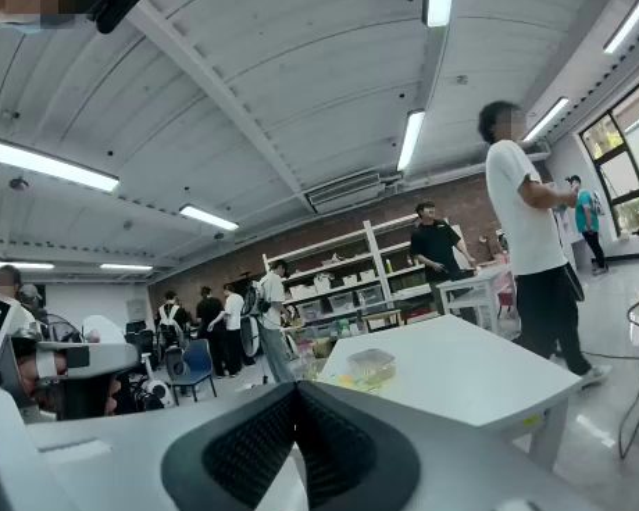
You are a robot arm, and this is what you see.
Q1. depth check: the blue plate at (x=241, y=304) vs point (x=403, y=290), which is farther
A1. This image doesn't seem to have a blue plate in it.

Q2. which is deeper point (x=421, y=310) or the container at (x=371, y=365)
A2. Point (x=421, y=310) is farther.

